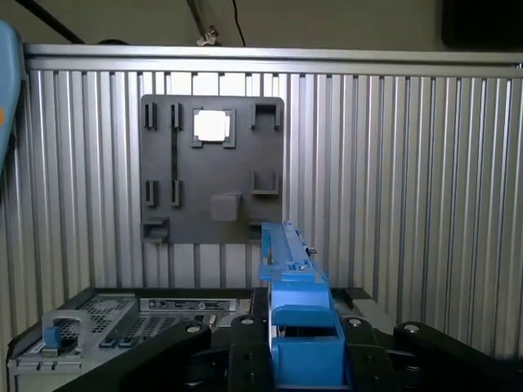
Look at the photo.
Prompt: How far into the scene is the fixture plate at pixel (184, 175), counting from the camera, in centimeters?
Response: approximately 47.2 cm

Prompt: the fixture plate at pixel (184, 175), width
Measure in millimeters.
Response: approximately 207 mm

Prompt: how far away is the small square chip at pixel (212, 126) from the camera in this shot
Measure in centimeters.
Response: approximately 46.1 cm

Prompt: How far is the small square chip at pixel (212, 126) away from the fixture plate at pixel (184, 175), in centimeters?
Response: approximately 8.2 cm

